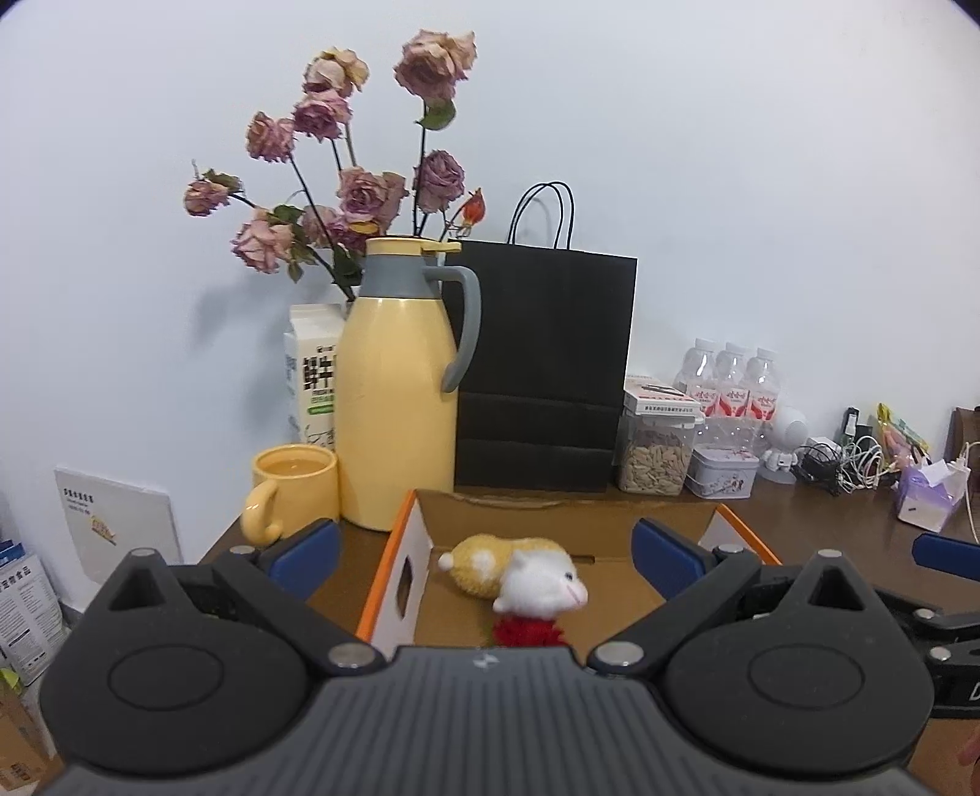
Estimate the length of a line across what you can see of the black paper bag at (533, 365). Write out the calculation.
Actual span ≈ 32.3 cm
Edges: (525, 488), (542, 248)
Apparent span = sqrt((542 - 525)^2 + (488 - 248)^2) = 241 px
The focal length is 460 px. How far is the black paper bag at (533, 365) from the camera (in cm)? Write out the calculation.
Depth = focal length * actual span / apparent span = 460 * 32.3 / 241 = 61.7 cm
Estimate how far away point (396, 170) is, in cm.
62.4
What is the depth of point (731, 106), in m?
0.584
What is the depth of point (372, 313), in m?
0.443
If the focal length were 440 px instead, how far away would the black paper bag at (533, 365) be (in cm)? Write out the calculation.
Depth = focal length * actual span / apparent span = 440 * 32.3 / 241 = 59.0 cm
